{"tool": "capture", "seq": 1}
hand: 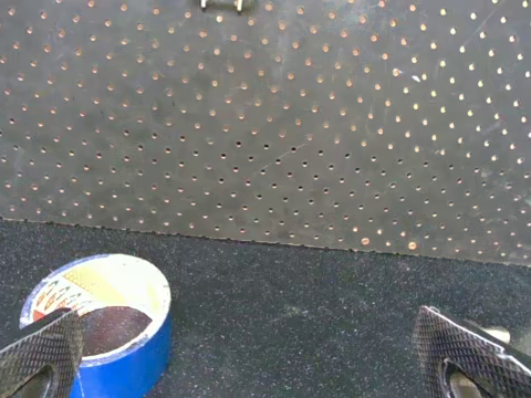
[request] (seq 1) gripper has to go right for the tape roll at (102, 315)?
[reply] No
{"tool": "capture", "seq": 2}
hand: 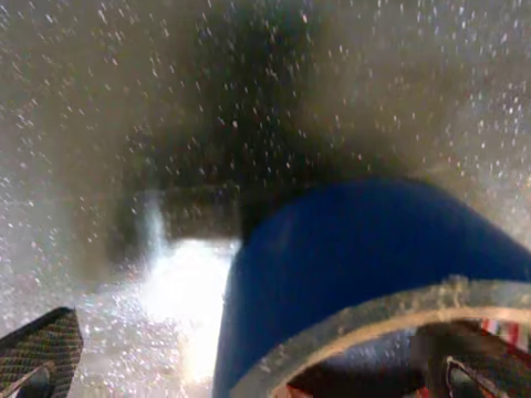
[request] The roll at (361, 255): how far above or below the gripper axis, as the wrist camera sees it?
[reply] Up by 3.4 cm
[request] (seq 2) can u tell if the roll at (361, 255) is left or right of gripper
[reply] Right
